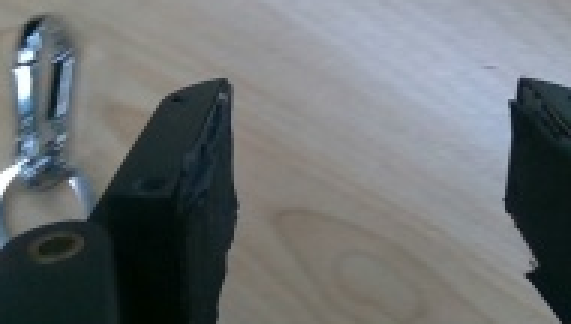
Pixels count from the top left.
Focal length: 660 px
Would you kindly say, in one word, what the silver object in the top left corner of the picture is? Carabiner
From the camera, how far is the clip located at (40,127) in centimetres? Use a full sentence. The picture puts the clip located at (40,127) at a depth of 18.5 centimeters.
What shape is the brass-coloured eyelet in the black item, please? Round, like a ring
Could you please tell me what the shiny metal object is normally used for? It is normally used for clipping or hooking things together, such as keys.
